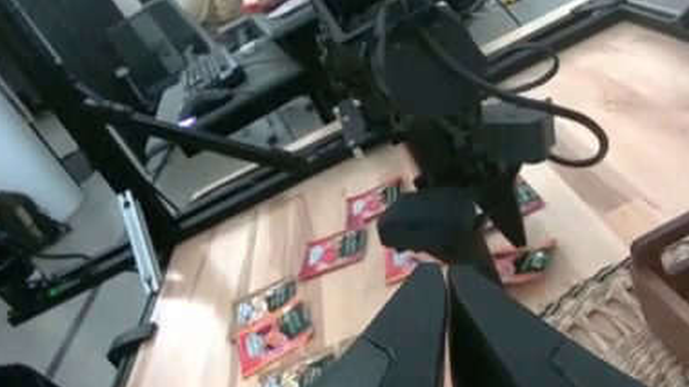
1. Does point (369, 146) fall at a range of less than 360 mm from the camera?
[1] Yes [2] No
[2]
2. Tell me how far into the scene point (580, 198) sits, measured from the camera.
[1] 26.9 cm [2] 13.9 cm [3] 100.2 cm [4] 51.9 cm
[4]
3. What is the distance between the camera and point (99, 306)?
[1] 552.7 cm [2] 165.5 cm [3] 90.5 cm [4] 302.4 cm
[4]
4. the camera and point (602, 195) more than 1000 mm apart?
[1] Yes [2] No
[2]
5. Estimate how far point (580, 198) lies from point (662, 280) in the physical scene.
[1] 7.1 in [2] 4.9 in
[1]
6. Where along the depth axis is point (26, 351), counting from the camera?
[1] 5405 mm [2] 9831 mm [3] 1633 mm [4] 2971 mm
[4]
